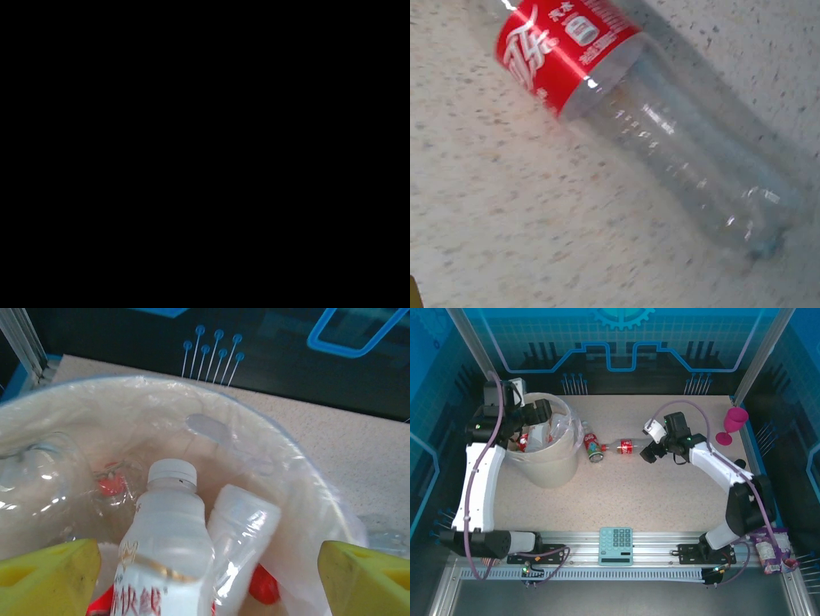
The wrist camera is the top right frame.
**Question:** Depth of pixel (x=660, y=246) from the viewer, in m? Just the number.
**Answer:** 0.239

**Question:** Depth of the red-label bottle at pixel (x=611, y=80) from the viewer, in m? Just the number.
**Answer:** 0.203

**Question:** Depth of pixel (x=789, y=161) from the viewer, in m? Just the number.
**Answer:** 0.256

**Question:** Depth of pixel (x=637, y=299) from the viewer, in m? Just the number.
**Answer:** 0.232

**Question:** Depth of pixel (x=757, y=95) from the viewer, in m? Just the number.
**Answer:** 0.264

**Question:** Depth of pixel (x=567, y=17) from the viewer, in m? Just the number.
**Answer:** 0.197

